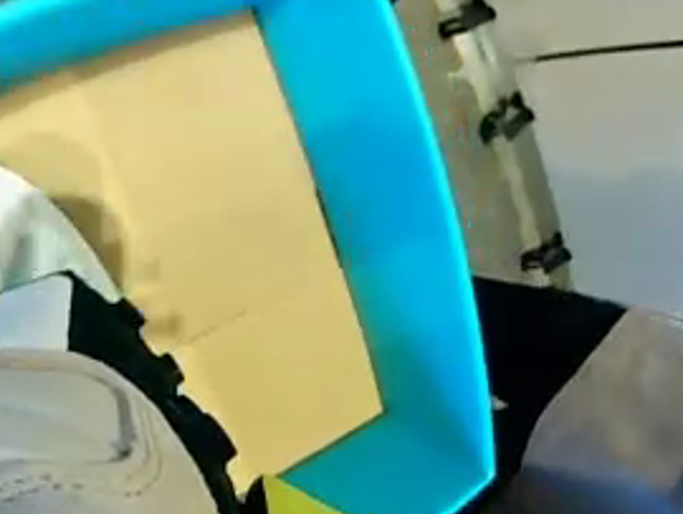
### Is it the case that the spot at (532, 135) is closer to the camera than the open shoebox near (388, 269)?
no

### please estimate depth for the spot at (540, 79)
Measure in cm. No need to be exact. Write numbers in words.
one hundred forty-five centimetres

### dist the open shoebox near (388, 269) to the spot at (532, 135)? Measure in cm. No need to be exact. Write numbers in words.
one hundred forty-one centimetres

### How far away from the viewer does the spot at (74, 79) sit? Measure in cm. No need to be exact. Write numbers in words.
thirty centimetres

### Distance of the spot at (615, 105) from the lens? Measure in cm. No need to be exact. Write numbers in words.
one hundred twenty-six centimetres

